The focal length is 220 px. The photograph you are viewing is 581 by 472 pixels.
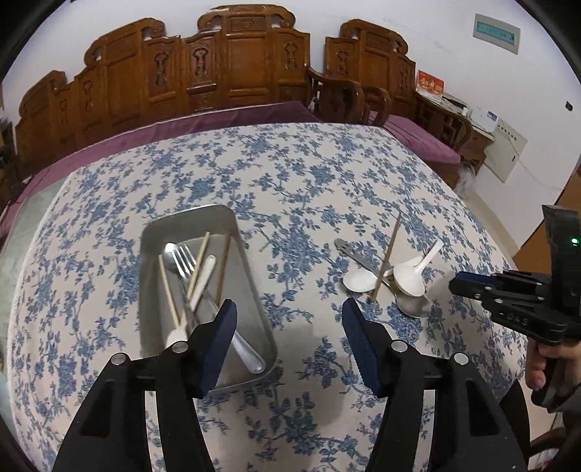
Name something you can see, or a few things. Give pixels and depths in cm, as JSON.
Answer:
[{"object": "metal spoon", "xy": [412, 307], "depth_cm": 25.2}, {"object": "metal tray", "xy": [251, 288], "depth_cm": 26.0}, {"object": "fork", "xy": [183, 259], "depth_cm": 26.5}]

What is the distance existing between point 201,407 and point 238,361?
0.067m

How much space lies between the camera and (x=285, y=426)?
0.546 feet

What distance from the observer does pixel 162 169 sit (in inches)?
16.14

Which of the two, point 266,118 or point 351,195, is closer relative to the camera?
point 351,195

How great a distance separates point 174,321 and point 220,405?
4.21 inches

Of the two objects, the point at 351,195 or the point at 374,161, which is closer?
the point at 351,195

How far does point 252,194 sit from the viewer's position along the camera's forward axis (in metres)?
0.368

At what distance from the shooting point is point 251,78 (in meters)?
0.930

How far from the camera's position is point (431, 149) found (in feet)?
2.835

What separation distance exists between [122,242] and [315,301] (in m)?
0.307

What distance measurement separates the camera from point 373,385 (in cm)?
6.8

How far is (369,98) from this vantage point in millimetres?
830

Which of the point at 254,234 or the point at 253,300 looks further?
the point at 254,234

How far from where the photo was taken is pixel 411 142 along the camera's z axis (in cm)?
83.8

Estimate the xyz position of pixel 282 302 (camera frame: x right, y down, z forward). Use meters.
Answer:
(-0.009, 0.065, 0.254)

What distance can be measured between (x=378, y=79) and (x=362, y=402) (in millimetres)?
1606

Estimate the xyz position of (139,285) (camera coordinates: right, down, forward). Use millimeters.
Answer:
(-156, 40, 191)
